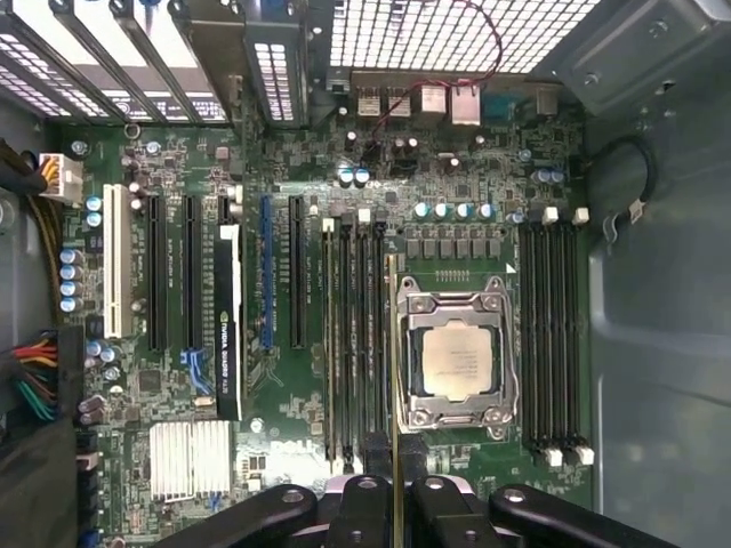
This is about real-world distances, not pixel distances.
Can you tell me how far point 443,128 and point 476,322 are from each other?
11.9cm

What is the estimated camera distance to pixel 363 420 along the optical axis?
27.3cm

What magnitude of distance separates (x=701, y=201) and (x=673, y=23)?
0.08 meters

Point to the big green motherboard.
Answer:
(457, 184)

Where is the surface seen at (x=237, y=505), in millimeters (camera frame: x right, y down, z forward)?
(-29, 51, 102)

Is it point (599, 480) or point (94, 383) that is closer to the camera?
point (94, 383)

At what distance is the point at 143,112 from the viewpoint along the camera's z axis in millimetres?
250

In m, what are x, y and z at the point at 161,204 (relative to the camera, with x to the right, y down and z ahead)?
(-0.118, -0.043, 0.260)

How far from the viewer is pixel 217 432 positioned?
25.8cm

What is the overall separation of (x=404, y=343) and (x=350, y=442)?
0.07 meters

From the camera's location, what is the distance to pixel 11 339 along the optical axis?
0.740ft

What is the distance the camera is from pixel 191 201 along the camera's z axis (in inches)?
10.24

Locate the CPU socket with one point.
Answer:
(457, 357)

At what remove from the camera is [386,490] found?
11.5 centimetres

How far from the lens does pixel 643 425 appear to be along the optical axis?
9.69 inches

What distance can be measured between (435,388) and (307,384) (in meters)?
0.08

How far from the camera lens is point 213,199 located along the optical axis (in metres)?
0.27

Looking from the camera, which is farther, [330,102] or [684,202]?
[330,102]

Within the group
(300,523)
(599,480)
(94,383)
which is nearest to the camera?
(300,523)
